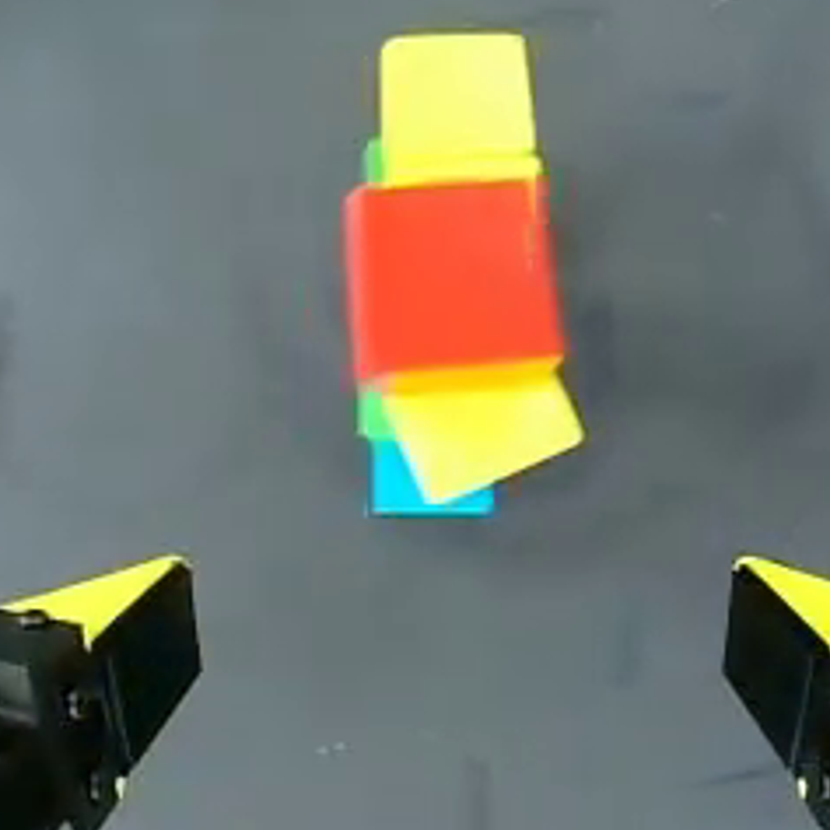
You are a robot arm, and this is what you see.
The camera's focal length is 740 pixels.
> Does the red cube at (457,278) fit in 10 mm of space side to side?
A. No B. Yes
A. No
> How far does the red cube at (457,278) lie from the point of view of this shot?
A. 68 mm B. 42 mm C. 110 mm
C. 110 mm
